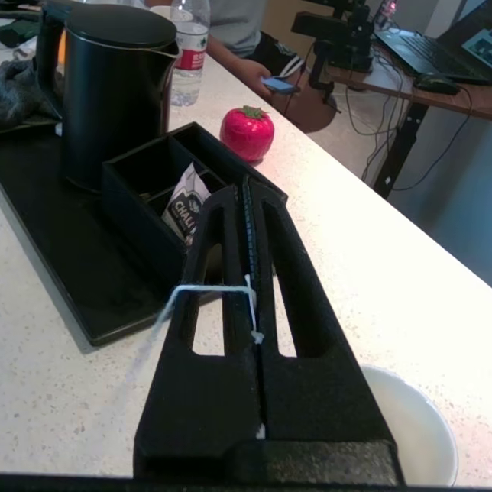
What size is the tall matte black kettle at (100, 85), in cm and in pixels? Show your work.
Physical size ≈ 20.9 cm
Edges: (87, 188), (112, 4)
Size in the image = sqrt((112 - 87)^2 + (188 - 4)^2) = 186 px
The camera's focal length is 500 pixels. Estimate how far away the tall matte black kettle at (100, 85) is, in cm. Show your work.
Depth = focal length * physical size / size in the image = 500 * 20.9 / 186 = 56.2 cm
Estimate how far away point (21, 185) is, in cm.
58.0
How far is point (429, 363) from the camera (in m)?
0.461
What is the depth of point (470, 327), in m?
0.503
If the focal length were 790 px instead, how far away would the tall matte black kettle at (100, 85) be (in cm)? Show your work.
Depth = focal length * physical size / size in the image = 790 * 20.9 / 186 = 88.8 cm
